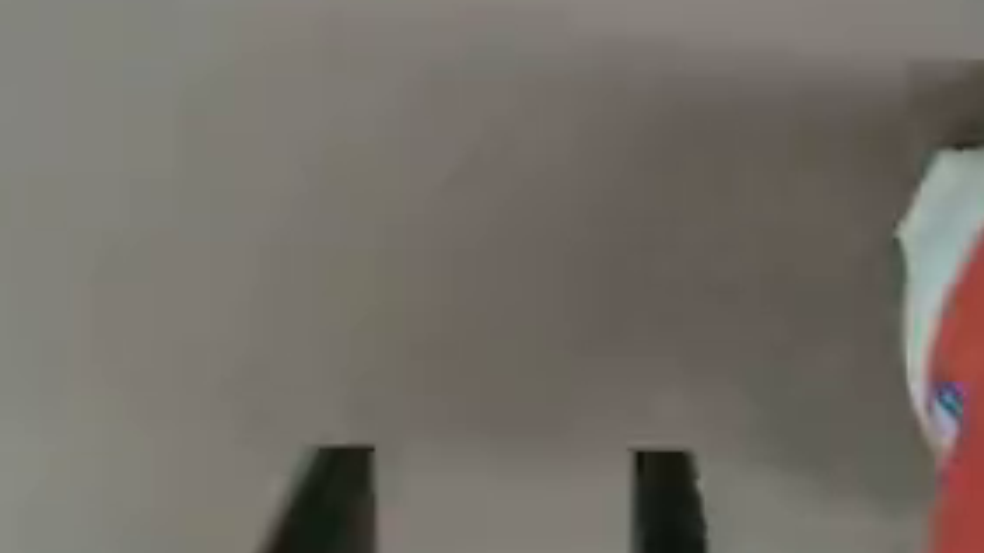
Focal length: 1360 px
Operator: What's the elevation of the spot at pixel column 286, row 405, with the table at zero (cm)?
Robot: It's 0.0 cm up.
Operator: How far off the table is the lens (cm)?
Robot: The camera is at 50.5 cm.
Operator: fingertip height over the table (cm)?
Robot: The drop is 36.8 cm.
